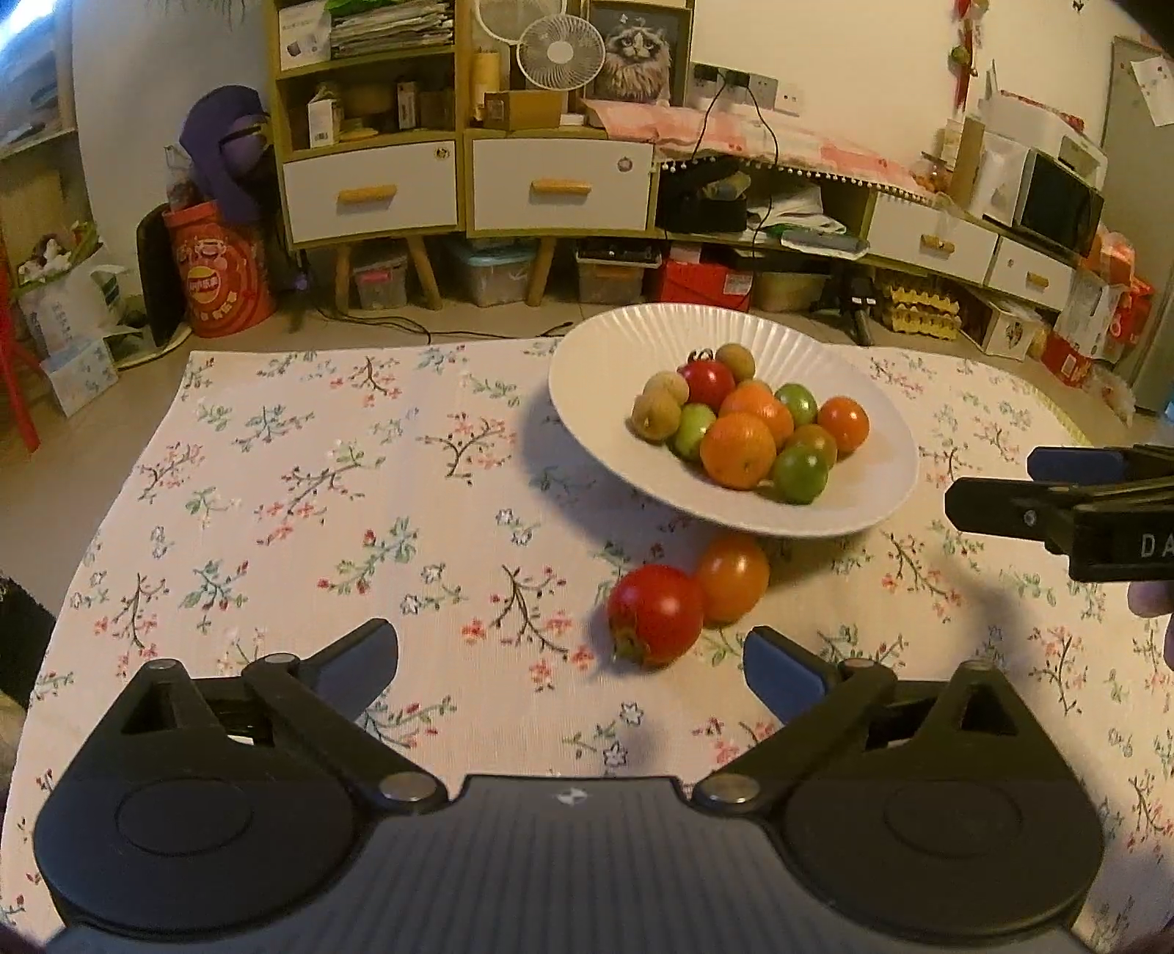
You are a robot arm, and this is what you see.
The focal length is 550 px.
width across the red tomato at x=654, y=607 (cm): 4
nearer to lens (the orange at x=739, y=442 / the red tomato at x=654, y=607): red tomato
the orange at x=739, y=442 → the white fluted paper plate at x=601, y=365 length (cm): 10
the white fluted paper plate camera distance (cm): 31
